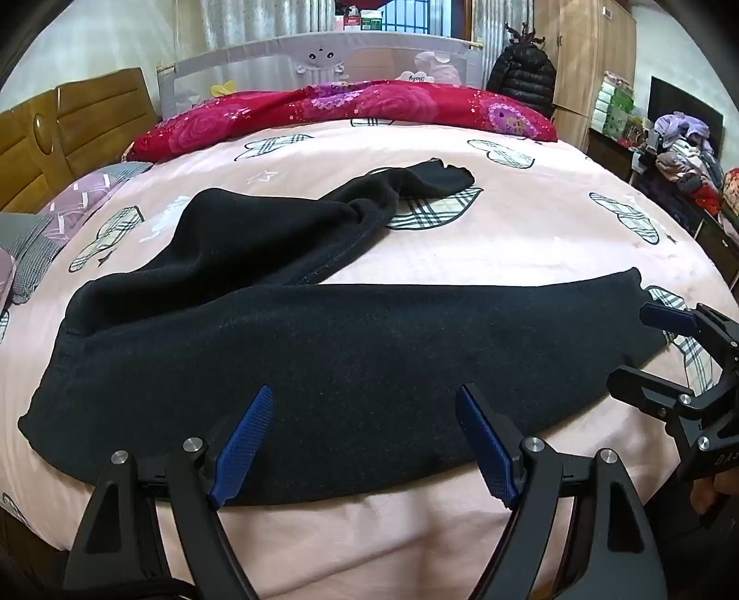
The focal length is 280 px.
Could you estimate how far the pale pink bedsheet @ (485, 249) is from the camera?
31.4 centimetres.
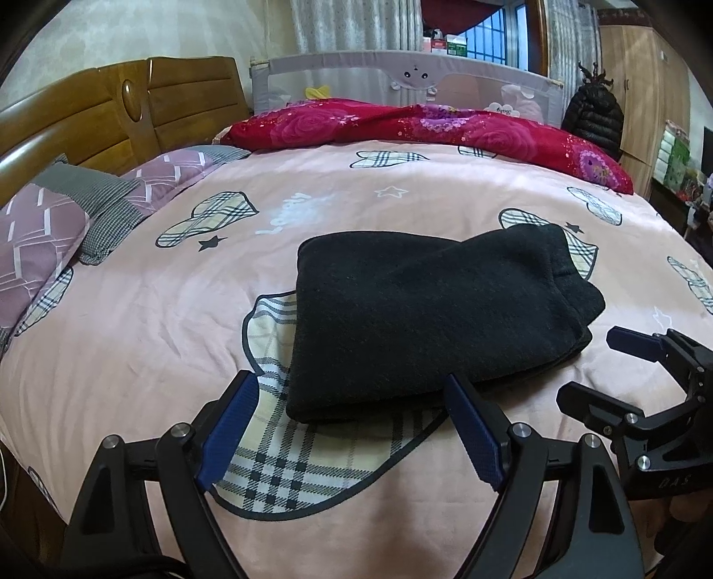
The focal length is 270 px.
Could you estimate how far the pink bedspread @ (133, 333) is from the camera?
21.9 centimetres.
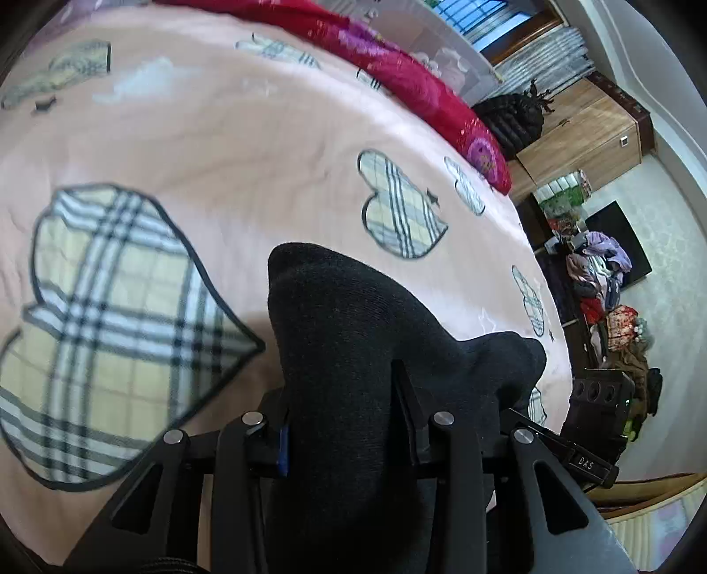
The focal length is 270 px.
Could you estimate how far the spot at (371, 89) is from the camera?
56.5 centimetres.
